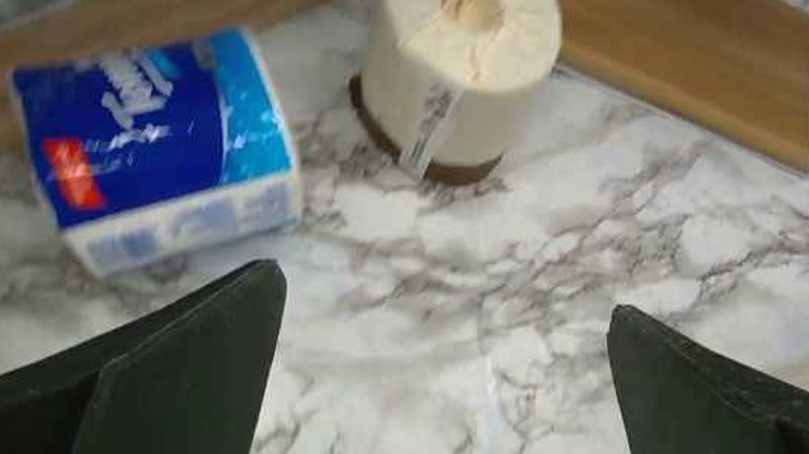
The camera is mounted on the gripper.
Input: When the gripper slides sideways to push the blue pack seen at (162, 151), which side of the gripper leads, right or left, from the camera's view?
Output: Left
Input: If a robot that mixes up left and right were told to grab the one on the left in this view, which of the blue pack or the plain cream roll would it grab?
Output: The plain cream roll
